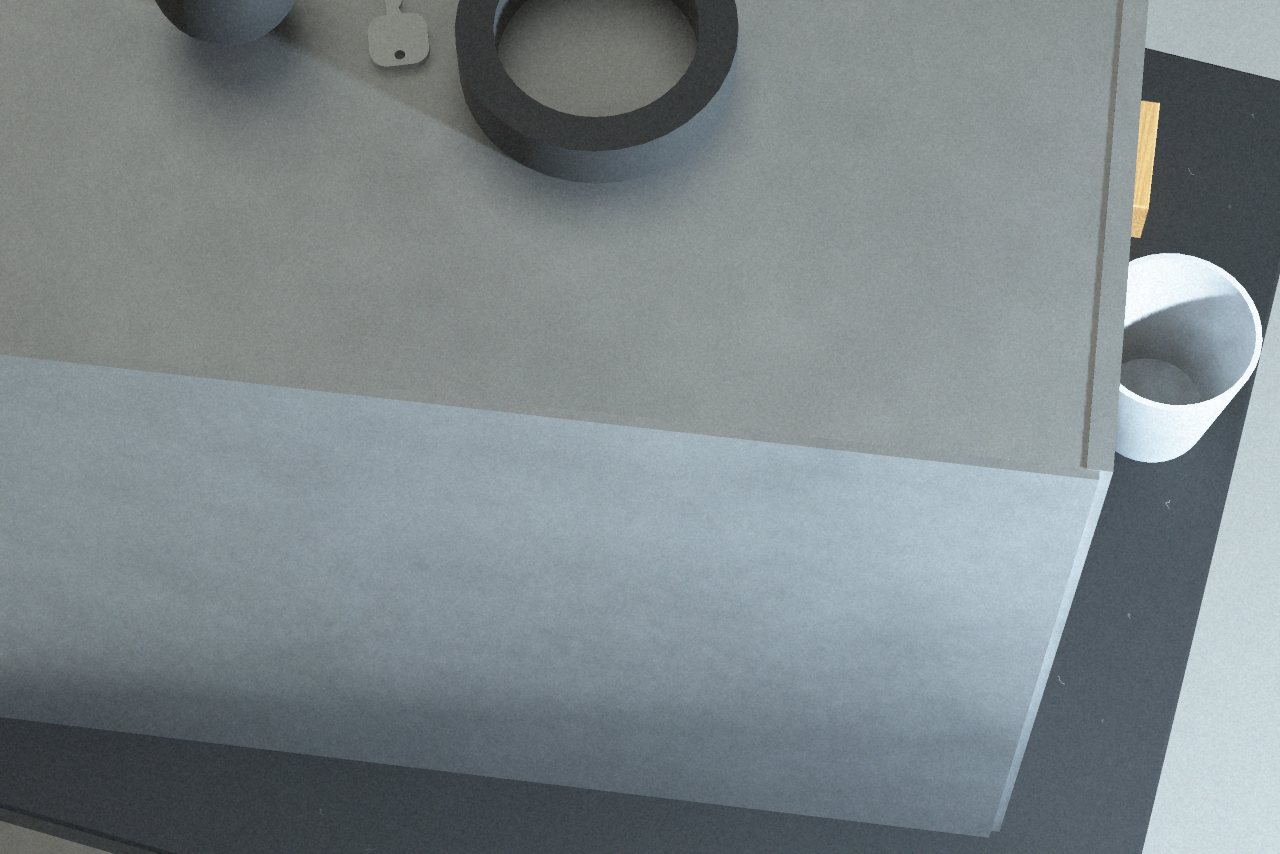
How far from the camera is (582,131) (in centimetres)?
112.4

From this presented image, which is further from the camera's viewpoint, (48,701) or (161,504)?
(48,701)

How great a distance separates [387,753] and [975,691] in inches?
12.76

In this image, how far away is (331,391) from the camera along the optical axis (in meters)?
1.11

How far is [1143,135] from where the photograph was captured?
160.4 cm

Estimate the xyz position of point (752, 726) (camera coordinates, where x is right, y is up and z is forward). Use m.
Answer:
(0.050, -0.133, 1.383)

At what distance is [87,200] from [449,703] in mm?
358

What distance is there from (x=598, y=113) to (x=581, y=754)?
1.316 feet

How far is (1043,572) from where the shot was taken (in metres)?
1.18

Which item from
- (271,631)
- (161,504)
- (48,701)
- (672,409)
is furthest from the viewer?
(48,701)

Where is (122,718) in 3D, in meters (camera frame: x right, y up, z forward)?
(-0.249, -0.140, 1.494)

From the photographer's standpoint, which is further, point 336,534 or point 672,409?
point 336,534

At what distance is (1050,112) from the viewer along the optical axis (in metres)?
1.15

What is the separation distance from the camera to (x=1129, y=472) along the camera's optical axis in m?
1.56

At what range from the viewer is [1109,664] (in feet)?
4.99

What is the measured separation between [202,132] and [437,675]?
320 mm

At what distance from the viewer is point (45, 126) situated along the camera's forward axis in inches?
45.49

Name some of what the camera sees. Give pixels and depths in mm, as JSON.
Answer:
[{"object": "cup", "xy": [1181, 353], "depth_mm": 1572}]
